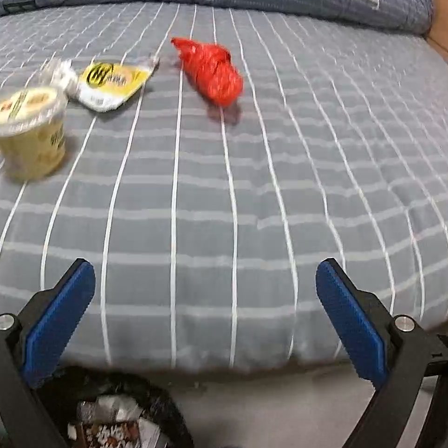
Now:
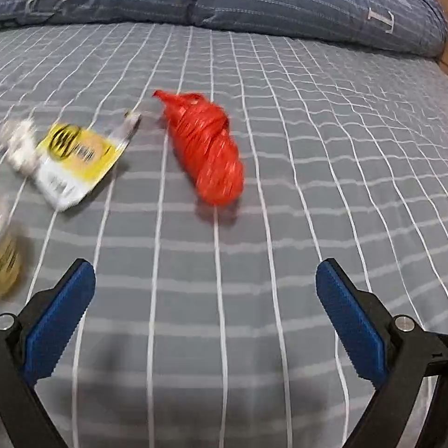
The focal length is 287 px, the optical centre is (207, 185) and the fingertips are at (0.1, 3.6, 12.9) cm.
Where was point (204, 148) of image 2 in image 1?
[212, 69]
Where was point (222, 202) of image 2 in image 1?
[227, 105]
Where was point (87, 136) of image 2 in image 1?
[119, 69]
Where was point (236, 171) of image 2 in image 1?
[237, 81]
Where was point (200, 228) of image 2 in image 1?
[211, 125]
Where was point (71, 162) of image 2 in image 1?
[107, 86]
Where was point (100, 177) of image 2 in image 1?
[132, 92]
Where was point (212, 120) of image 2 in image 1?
[218, 52]
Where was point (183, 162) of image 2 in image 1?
[195, 84]
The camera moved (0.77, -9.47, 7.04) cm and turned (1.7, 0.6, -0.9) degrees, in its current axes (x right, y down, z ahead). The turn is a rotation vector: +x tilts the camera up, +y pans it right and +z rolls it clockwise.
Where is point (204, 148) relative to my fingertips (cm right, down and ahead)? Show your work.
Same point in image 1: (212, 69)
Lens distortion: too large to triangulate
Depth ≈ 25.0 cm
Right of the camera = (x − centre x) × depth / focal length = (204 − 207) × 25.0 / 287 = -0.3 cm
Down from the camera = (y − centre y) × depth / focal length = (148 − 185) × 25.0 / 287 = -3.2 cm
From the fingertips = (right, down, depth) − fingertips = (-0.3, -3.2, 25.0) − (0.1, 3.6, 12.9) = (-0.4, -6.8, 12.1) cm
Between the fingers? no
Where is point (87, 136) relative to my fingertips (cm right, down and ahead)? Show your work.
Same point in image 1: (119, 69)
Lens distortion: too large to triangulate
Depth ≈ 27.4 cm
Right of the camera ≈ -12.3 cm
Down from the camera ≈ -5.0 cm
From the fingertips = (right, down, depth) − fingertips = (-12.3, -5.0, 27.4) − (0.1, 3.6, 12.9) = (-12.4, -8.6, 14.5) cm
Between the fingers? no
